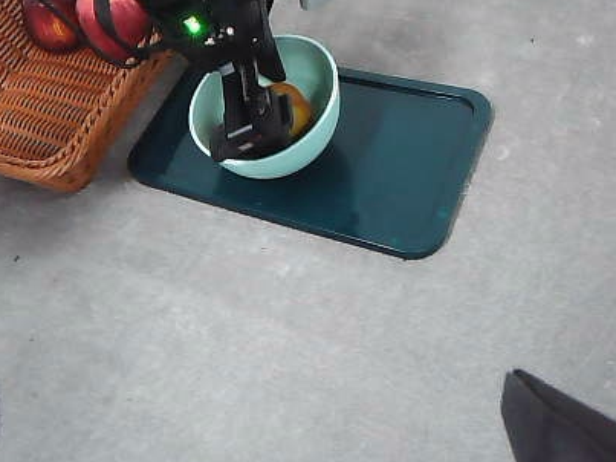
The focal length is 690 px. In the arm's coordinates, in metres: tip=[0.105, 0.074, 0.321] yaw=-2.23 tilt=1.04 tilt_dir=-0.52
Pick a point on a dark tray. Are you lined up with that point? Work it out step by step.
Dark tray: pixel (384, 188)
Spot straight below the gripper: below the image
Error right in the image ≈ 0.036 m
Error up in the image ≈ 0.288 m
Image right, in the arm's axes = (cos(yaw), sin(yaw)) = (cos(-2.23), sin(-2.23)) = (-0.612, -0.790)
Image up, in the arm's axes = (-sin(yaw), cos(yaw)) = (0.790, -0.612)
Move = error right × image right + error up × image up = 0.036 × (-0.612, -0.790) + 0.288 × (0.790, -0.612) = (0.205, -0.205) m
Target = tip + move = (0.105, 0.074) + (0.205, -0.205) = (0.310, -0.131) m
Length of the move = √(0.205² + (-0.205)²) = 0.290 m
Lined up (within 0.02 m)? 0.290 ≥ 0.02, so no
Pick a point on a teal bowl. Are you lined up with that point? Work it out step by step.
Teal bowl: pixel (309, 66)
Spot straight below the gripper: below the image
Error right in the image ≈ -0.008 m
Error up in the image ≈ 0.370 m
Image right, in the arm's axes = (cos(yaw), sin(yaw)) = (cos(-2.23), sin(-2.23)) = (-0.612, -0.790)
Image up, in the arm's axes = (-sin(yaw), cos(yaw)) = (0.790, -0.612)
Move = error right × image right + error up × image up = -0.008 × (-0.612, -0.790) + 0.370 × (0.790, -0.612) = (0.297, -0.220) m
Target = tip + move = (0.105, 0.074) + (0.297, -0.220) = (0.402, -0.146) m
Length of the move = √(0.297² + (-0.220)²) = 0.370 m
Lined up (within 0.02 m)? 0.370 ≥ 0.02, so no
